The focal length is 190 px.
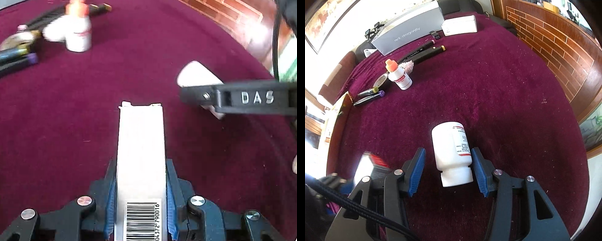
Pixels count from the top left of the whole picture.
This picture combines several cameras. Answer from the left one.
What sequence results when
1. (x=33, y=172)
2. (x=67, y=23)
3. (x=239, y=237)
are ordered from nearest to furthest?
(x=239, y=237) → (x=33, y=172) → (x=67, y=23)

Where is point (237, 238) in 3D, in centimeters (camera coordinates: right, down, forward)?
(4.0, 5.2, 6.4)

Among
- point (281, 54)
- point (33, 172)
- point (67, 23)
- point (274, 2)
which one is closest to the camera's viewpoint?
point (33, 172)

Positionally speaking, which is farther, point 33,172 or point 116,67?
point 116,67

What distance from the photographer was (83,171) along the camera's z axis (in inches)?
5.97

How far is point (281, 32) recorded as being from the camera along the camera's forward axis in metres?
0.67

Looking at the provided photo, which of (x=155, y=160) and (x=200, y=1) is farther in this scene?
(x=200, y=1)

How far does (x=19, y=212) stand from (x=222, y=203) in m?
0.18

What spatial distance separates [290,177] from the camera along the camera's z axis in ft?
0.61

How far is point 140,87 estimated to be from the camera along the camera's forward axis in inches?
8.48

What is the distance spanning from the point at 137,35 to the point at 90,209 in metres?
0.27

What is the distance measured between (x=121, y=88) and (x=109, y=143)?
68 mm

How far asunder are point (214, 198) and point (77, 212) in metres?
0.14

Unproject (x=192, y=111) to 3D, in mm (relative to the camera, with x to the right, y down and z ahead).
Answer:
(51, -10, 211)

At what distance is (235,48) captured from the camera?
31.5 centimetres

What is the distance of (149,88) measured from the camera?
0.711 ft

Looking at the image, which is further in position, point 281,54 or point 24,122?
point 281,54

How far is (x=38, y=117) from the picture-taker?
169 millimetres

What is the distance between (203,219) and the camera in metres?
0.07

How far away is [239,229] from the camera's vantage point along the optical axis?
64mm

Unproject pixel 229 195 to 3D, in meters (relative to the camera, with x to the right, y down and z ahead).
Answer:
(0.081, 0.075, 0.163)

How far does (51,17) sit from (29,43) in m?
0.10

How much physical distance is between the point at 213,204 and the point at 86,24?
0.24 metres
